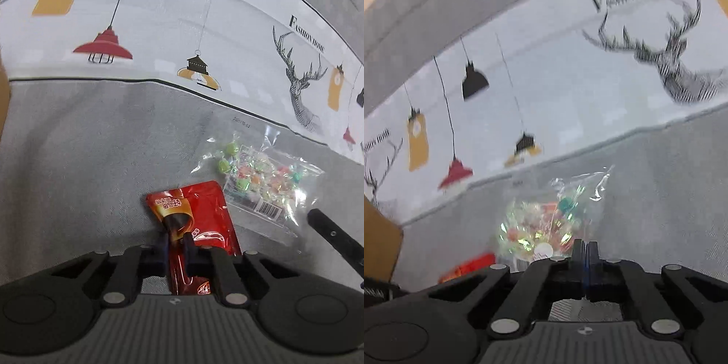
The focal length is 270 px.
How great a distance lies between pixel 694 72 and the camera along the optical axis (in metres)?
0.303

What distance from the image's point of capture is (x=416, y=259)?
335mm

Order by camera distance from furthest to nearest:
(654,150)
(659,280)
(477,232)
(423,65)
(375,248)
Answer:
(423,65)
(375,248)
(477,232)
(654,150)
(659,280)

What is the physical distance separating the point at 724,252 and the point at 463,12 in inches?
20.97

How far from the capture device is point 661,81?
322 mm

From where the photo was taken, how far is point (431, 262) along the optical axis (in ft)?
1.014

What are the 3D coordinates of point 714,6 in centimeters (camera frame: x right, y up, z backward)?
(24.2, 27.1, -28.8)

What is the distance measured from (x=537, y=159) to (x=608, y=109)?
115mm

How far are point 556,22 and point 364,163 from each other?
0.563 meters

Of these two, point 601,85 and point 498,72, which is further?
point 498,72

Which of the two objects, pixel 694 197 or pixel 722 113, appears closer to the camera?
pixel 694 197

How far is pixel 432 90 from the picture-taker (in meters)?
0.482

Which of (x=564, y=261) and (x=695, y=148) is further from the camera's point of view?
(x=695, y=148)

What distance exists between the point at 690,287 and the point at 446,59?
523mm

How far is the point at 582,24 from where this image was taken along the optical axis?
1.203 feet

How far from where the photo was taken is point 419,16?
1.445 feet

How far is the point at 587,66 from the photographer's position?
370mm

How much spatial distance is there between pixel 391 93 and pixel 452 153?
0.800ft

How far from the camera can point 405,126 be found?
0.527 meters

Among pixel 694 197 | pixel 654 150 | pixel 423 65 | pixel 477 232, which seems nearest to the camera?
pixel 694 197

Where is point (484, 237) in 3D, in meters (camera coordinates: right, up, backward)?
(-0.068, -0.059, -0.286)

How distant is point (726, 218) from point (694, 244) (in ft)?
0.103

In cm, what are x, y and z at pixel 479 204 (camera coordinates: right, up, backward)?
(-8.6, -2.8, -34.1)
